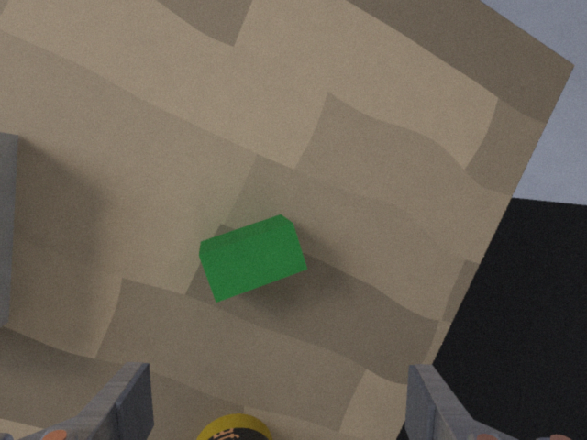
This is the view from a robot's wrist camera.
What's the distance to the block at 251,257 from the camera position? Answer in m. 0.216 m
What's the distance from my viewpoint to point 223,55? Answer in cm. 23.6 cm
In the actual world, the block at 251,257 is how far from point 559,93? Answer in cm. 25.8 cm
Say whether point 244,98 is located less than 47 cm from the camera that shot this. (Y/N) Y
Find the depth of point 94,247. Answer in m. 0.236 m
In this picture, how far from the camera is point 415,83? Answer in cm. 26.3 cm
